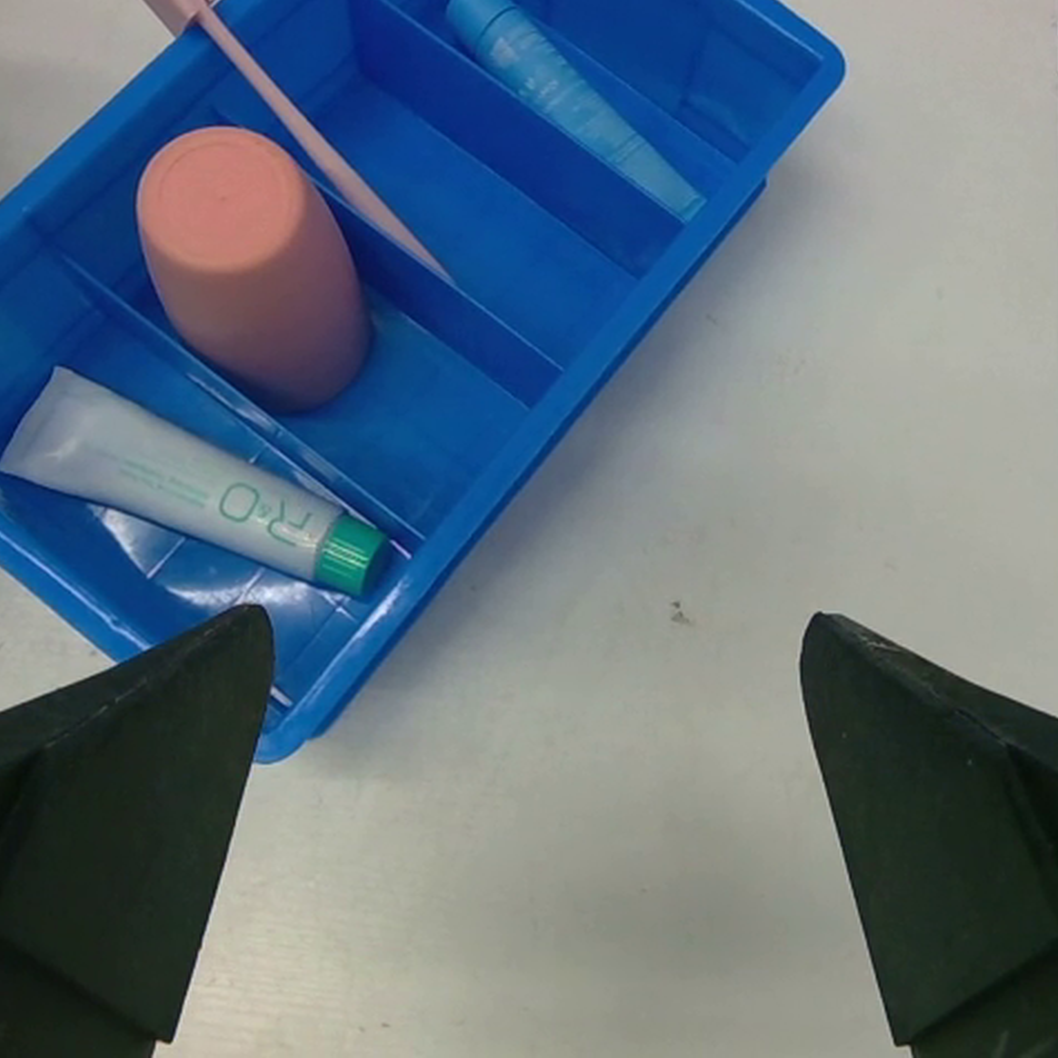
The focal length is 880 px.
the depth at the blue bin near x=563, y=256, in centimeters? 40.2 centimeters
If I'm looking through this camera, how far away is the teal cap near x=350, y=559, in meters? 0.333 meters
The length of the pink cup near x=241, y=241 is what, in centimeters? 11.4 centimeters
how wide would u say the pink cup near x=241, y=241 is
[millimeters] 66 millimeters
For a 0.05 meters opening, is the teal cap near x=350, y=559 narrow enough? Yes
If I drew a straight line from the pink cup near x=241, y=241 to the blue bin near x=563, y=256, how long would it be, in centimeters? 16.6 centimeters
